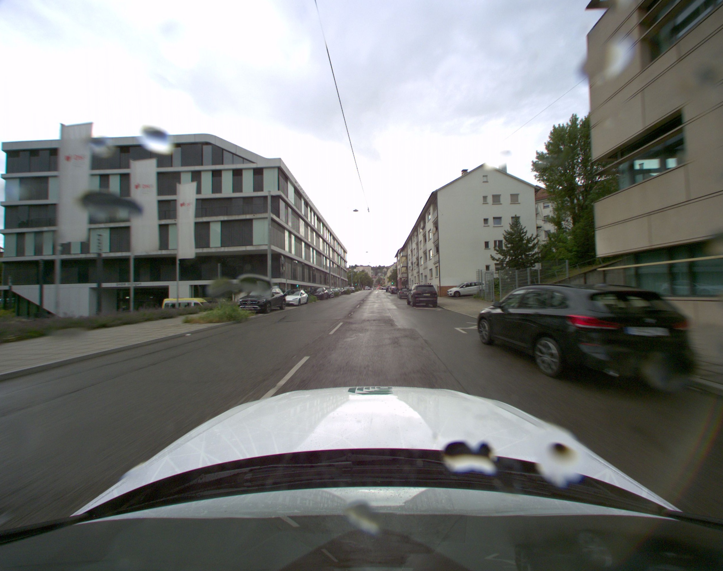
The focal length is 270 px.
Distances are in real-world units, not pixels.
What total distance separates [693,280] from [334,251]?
70977 millimetres

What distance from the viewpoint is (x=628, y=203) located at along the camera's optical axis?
409 inches

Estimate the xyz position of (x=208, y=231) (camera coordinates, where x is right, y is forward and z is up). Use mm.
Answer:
(-18533, 31756, 6074)

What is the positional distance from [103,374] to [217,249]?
28.5 m

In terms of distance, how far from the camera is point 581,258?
2510 centimetres

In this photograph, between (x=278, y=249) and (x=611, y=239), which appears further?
(x=278, y=249)

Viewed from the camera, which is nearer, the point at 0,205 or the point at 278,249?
the point at 278,249

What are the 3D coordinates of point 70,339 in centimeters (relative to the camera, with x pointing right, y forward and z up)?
(-1025, 938, -191)

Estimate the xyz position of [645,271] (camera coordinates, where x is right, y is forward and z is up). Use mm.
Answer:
(10852, 10512, 475)

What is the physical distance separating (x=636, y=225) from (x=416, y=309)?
12.3 m

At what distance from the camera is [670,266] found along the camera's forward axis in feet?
31.2

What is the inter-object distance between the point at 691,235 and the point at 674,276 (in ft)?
6.32

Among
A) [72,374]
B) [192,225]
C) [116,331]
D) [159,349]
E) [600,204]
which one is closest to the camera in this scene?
[72,374]

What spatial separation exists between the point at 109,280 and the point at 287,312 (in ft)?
103

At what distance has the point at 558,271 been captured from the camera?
25718 millimetres

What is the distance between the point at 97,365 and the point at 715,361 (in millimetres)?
13106

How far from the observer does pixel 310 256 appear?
48.7 meters

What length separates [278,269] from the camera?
33.6 metres

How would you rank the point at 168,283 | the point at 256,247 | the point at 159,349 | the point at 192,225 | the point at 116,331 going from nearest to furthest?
1. the point at 159,349
2. the point at 116,331
3. the point at 192,225
4. the point at 256,247
5. the point at 168,283

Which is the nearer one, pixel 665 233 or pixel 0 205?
pixel 665 233

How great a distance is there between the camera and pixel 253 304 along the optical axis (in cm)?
1664

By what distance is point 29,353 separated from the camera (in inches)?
289

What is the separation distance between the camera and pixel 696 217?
26.9 ft
